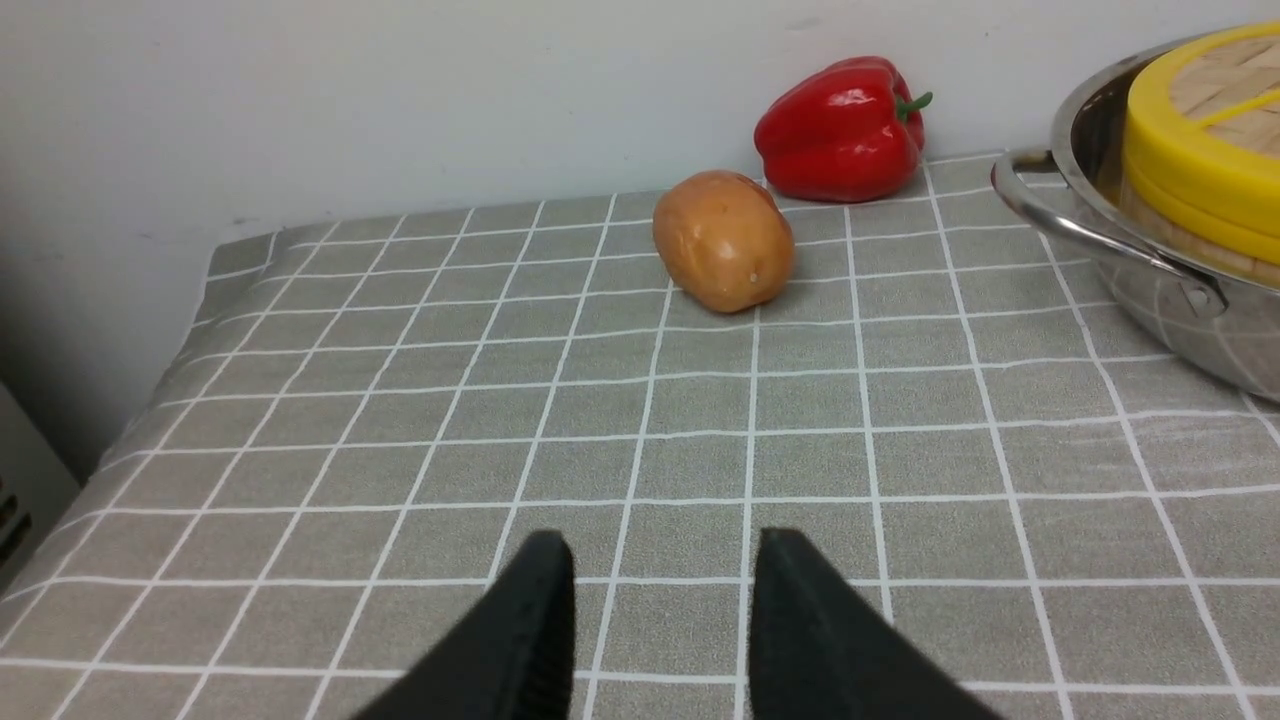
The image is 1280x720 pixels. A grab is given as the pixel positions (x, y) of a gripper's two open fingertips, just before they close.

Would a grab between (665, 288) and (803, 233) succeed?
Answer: Yes

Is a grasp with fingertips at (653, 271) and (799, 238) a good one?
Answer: Yes

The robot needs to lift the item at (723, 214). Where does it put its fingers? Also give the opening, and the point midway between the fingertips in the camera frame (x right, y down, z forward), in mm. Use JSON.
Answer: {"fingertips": [[650, 276], [794, 228]], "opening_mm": 78, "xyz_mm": [39, -59, 444]}

